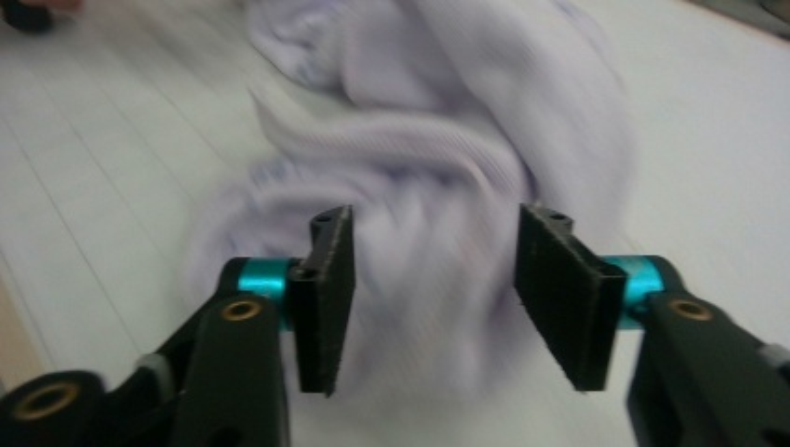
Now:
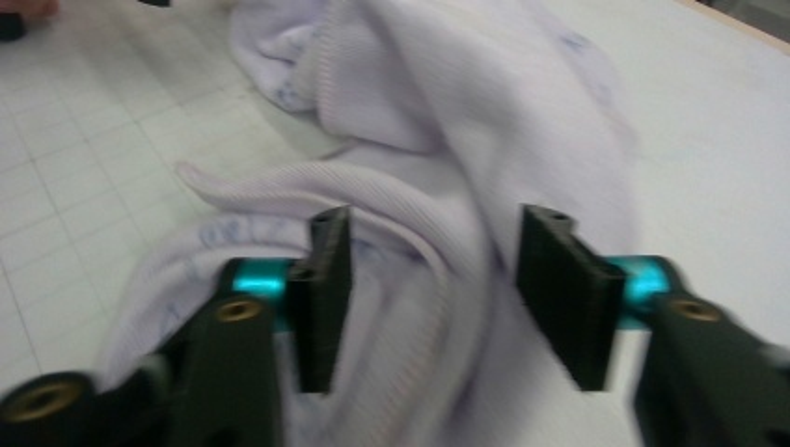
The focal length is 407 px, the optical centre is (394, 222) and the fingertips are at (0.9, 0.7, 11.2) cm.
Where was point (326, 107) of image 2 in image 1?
[352, 72]
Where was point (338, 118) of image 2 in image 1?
[362, 83]
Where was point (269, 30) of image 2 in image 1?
[287, 16]
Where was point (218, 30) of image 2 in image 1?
[235, 23]
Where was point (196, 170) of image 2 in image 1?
[231, 140]
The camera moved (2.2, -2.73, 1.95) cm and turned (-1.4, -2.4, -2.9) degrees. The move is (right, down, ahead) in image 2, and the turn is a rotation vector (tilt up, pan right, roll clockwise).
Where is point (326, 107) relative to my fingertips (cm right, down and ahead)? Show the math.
In image 1: (352, 72)
Lens distortion: small
Corrected for the turn = (352, 72) rotated by (1.4, 2.4, 2.9) degrees = (377, 60)
Shift in x = 377 - 326 = 51 px
Pixels from centre = 377 - 394 = -17 px
Depth = (focal length · move right - pixels from centre · move ahead) / shift = (407 · 2.2 - (-17) · 1.95) / 51 = (895.4 - (-33.15)) / 51 = 928.55 / 51 = 18.2 cm
Right of the camera = (x - centre x) · depth / focal length = (326 - 394) · 18.2 / 407 = -3.0 cm
Down from the camera = (y - centre y) · depth / focal length = (107 - 222) · 18.2 / 407 = -5.1 cm
Offset = (right, down, depth) - fingertips = (-3.0, -5.1, 18.2) - (0.9, 0.7, 11.2) = (-3.9, -5.8, 7.0) cm
Would the fingertips close on that exact spot? no
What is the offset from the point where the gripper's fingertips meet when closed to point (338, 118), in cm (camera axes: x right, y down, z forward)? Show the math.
In image 1: (362, 83)
Lens distortion: small
Corrected for the turn = (362, 83) rotated by (1.4, 2.4, 2.9) degrees = (386, 71)
Shift in x = 386 - 338 = 48 px
Pixels from centre = 386 - 394 = -8 px
Depth = (focal length · move right - pixels from centre · move ahead) / shift = (407 · 2.2 - (-8) · 1.95) / 48 = (895.4 - (-15.6)) / 48 = 911 / 48 = 19.0 cm
Right of the camera = (x - centre x) · depth / focal length = (338 - 394) · 19.0 / 407 = -2.6 cm
Down from the camera = (y - centre y) · depth / focal length = (118 - 222) · 19.0 / 407 = -4.9 cm
Offset = (right, down, depth) - fingertips = (-2.6, -4.9, 19.0) - (0.9, 0.7, 11.2) = (-3.5, -5.6, 7.8) cm
Would the fingertips close on that exact spot? no
